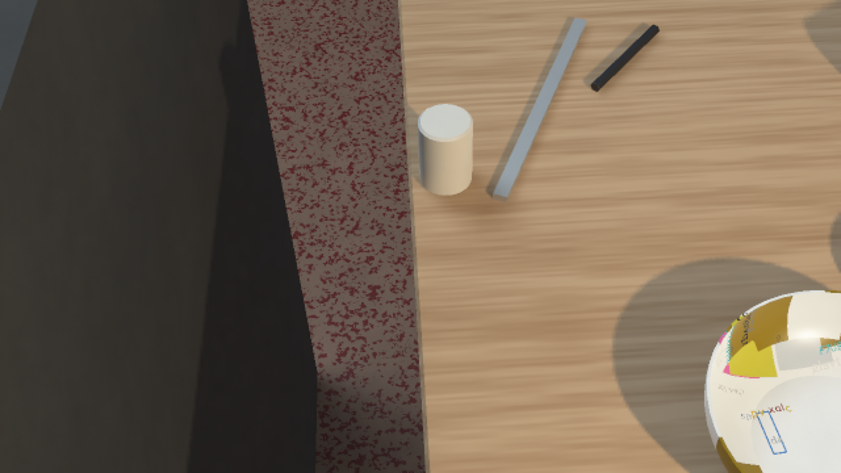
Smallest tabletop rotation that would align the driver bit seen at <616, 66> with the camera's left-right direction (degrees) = 51
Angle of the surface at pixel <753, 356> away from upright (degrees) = 50
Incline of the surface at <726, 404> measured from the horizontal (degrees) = 39
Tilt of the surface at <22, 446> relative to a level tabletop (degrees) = 90
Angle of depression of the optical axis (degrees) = 49
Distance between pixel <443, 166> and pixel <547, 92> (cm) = 10.8
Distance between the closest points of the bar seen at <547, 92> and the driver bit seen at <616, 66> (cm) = 1.9
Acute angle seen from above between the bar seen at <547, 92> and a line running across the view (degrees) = 69
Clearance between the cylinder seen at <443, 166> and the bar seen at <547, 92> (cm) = 1.6
